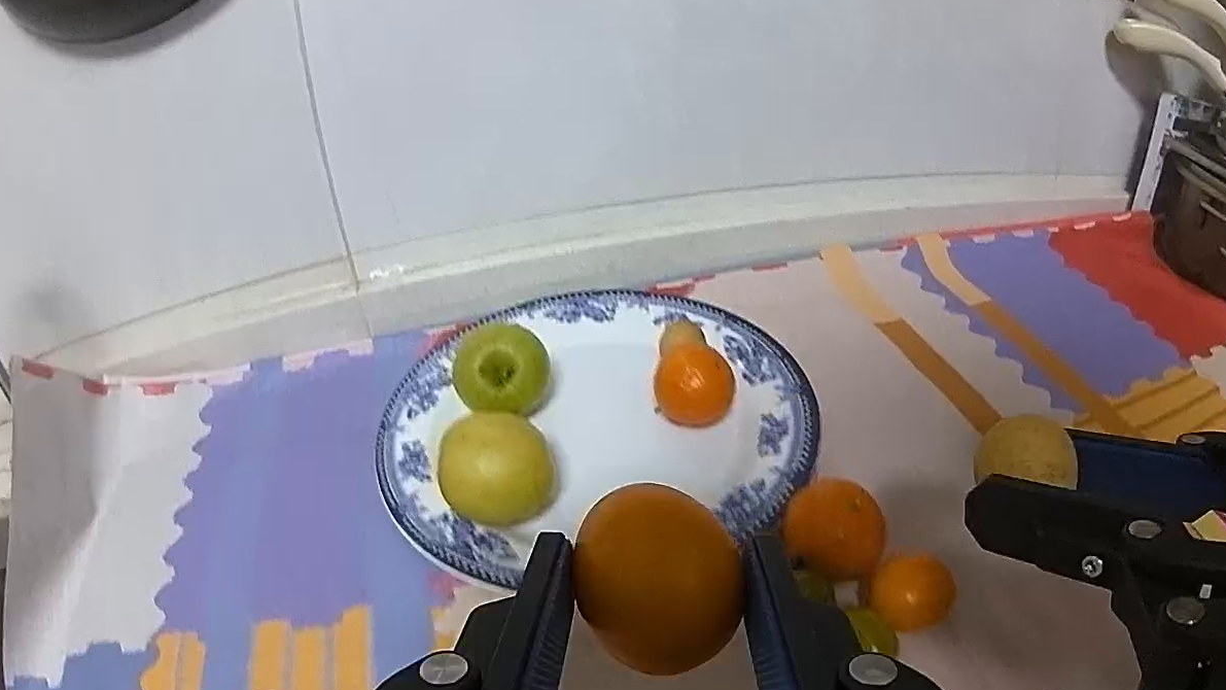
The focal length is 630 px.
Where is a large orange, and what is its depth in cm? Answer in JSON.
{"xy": [660, 580], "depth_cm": 10.6}
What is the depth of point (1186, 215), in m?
0.433
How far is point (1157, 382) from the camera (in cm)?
33.9
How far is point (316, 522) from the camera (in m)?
0.269
